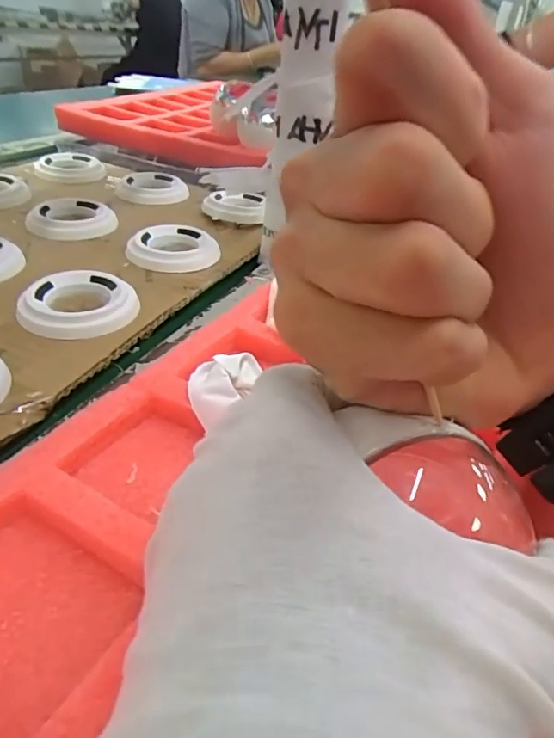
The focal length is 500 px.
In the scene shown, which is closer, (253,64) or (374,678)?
(374,678)

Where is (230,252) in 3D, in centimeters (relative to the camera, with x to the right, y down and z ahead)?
(-3.9, -9.6, 41.3)

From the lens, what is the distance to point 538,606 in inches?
3.89

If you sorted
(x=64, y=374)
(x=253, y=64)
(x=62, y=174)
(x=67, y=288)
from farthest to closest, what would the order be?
(x=253, y=64) → (x=62, y=174) → (x=67, y=288) → (x=64, y=374)

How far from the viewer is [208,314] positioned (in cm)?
34.7

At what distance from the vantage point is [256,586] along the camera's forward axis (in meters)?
0.09

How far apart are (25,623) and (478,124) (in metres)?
0.18

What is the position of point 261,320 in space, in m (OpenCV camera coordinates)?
(-0.009, -0.028, 0.289)

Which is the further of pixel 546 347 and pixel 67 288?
pixel 67 288

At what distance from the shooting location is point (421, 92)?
0.315ft

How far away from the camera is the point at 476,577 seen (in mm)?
98

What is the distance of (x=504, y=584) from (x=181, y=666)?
0.208 ft

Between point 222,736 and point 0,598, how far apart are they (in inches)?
4.65

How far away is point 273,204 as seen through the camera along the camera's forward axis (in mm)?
390

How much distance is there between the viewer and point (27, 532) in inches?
6.93

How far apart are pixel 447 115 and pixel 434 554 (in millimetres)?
86

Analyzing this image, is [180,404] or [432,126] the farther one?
[180,404]

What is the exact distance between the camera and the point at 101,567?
0.556ft

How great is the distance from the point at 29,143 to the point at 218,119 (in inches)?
9.75

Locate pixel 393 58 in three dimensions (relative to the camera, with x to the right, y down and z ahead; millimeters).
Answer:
(22, -58, 93)

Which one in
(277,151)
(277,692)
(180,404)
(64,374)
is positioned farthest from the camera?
(277,151)

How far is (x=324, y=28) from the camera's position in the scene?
312 millimetres

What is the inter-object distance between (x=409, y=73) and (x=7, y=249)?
0.34 meters
